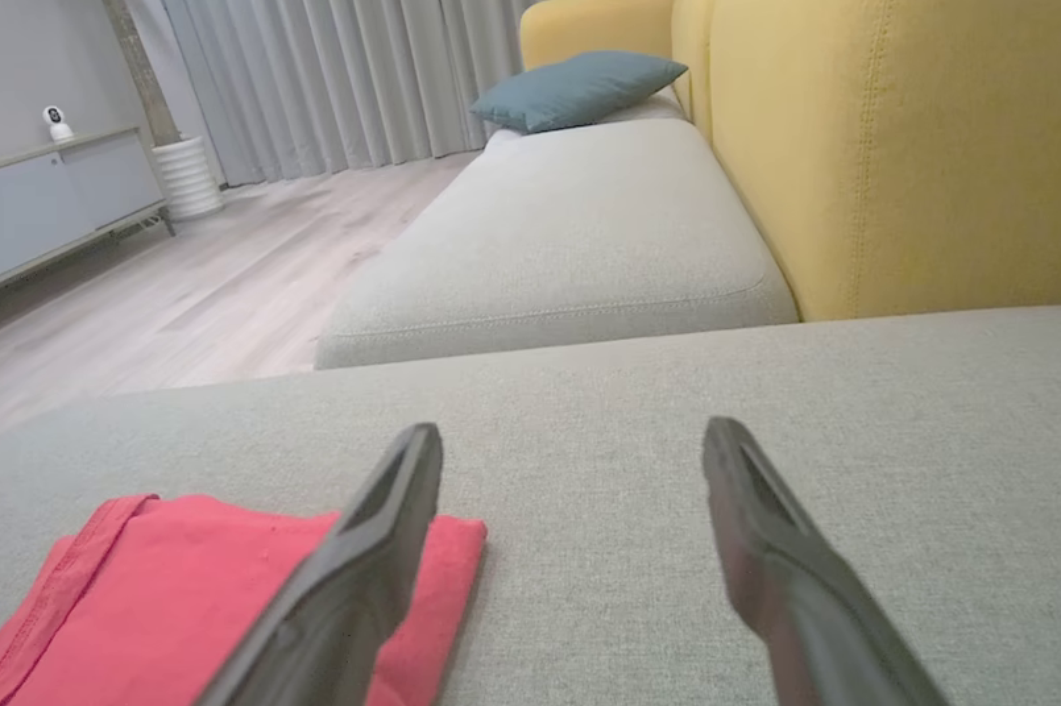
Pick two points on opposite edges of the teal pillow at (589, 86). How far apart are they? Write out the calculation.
Real span ≈ 53.3 cm
Edges: (486, 119), (672, 61)
Span in the image = √((672 - 486)² + (119 - 61)²) = 195 px
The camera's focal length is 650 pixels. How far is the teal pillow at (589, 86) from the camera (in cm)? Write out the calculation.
Depth = focal length × real span / span in the image = 650 × 53.3 / 195 = 177.7 cm
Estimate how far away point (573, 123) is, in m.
1.671
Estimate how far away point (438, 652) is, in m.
0.267
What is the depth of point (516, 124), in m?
1.756
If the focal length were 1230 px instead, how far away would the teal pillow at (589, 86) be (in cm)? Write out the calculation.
Depth = focal length × real span / span in the image = 1230 × 53.3 / 195 = 336.2 cm
